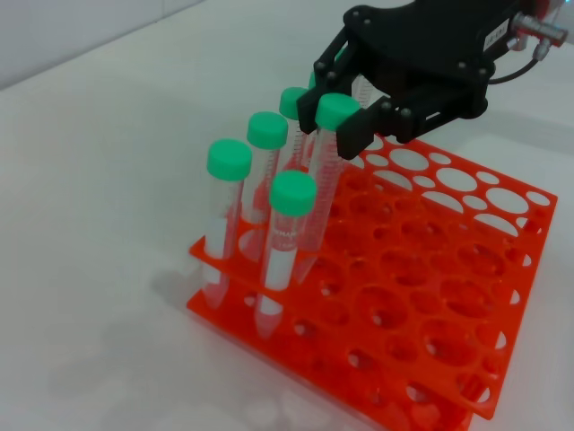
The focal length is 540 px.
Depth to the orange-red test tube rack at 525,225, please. Approximately 14.6 inches.
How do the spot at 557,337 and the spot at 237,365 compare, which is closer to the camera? The spot at 237,365 is closest.
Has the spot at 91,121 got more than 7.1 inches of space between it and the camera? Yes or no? Yes.
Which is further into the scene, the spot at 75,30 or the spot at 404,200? It would be the spot at 75,30.
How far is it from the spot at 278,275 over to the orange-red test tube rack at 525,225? approx 7.7 inches
